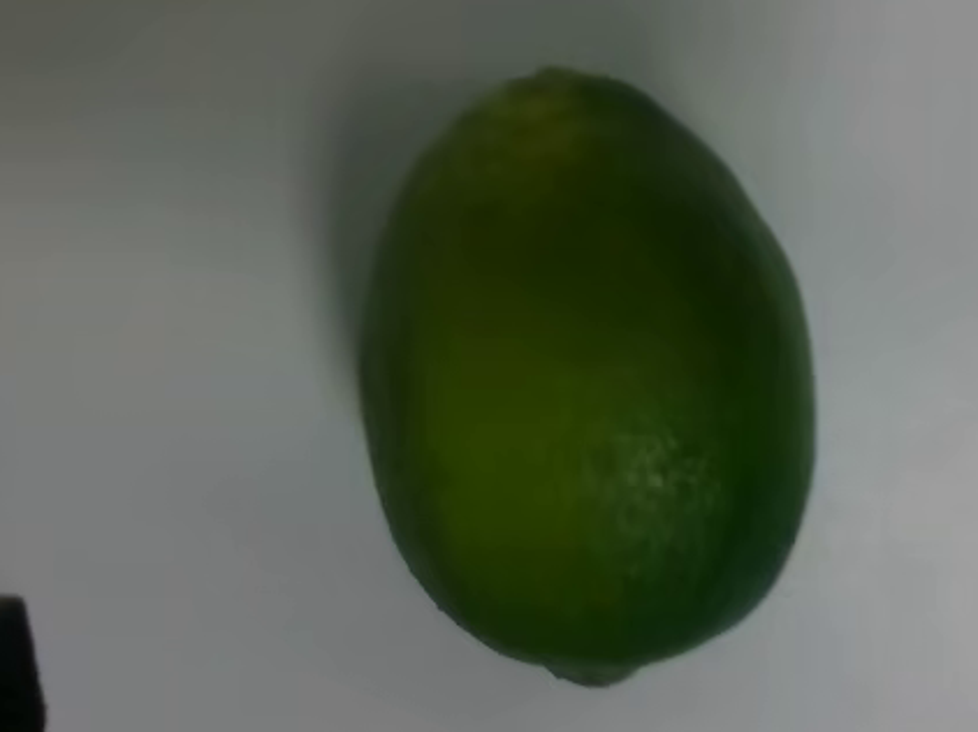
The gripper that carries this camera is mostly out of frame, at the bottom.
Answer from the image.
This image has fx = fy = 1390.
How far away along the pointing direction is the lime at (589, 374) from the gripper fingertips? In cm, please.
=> around 5.2 centimetres
